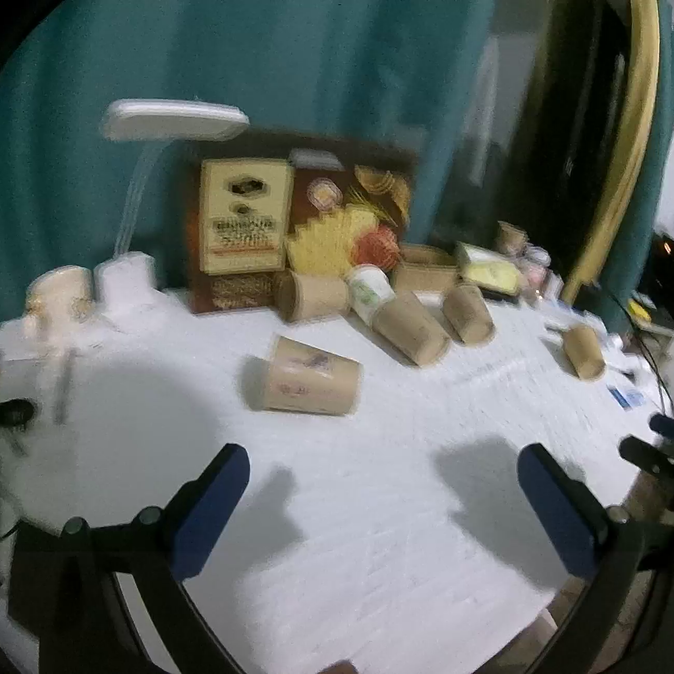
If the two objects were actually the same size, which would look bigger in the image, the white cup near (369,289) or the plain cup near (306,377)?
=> The plain cup
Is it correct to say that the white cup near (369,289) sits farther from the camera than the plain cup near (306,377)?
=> Yes
